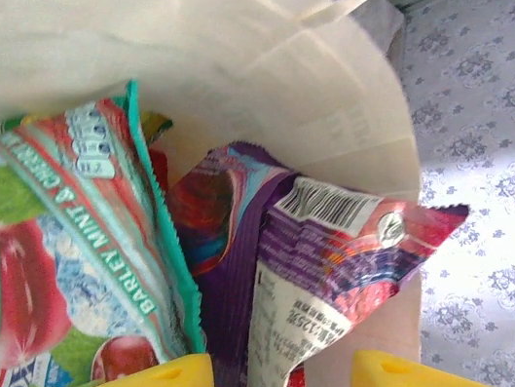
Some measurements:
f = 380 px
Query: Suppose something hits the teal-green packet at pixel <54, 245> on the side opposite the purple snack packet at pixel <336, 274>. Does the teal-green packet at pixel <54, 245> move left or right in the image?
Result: right
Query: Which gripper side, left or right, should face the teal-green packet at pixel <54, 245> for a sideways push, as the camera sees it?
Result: left
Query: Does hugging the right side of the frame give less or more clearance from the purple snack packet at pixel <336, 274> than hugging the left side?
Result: less
